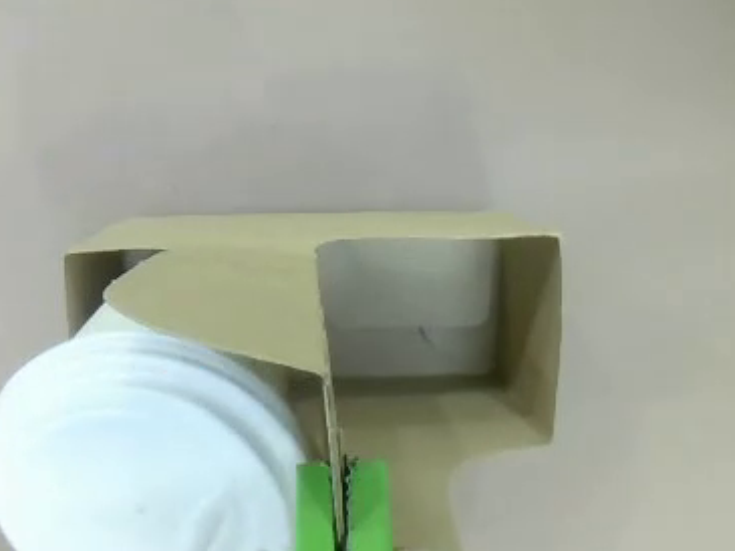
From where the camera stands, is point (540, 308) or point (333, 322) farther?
point (333, 322)

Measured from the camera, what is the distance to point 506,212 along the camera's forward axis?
0.347m

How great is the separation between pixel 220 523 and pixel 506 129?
0.241 meters

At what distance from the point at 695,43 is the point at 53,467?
13.83 inches

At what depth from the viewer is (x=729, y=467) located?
375 mm

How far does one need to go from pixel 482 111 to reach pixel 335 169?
2.98 inches

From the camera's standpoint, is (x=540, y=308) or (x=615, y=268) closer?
(x=540, y=308)

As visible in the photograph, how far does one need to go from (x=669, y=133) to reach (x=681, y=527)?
22.0cm

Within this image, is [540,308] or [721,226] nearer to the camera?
[540,308]

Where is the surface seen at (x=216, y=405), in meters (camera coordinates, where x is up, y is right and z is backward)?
(-0.030, -0.035, -0.163)

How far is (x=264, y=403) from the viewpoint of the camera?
0.551 feet

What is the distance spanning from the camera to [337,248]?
345 millimetres

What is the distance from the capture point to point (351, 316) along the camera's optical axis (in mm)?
349

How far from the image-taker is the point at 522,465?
0.365m

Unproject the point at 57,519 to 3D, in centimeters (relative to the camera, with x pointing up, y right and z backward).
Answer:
(-6.2, -7.9, -16.8)

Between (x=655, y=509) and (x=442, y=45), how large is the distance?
0.274 m

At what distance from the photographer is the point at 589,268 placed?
13.92 inches

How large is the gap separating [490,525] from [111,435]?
259 mm

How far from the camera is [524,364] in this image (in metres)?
0.325

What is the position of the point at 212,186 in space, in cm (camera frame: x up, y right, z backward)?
(4.3, -7.2, -33.6)

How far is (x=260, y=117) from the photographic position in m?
0.334
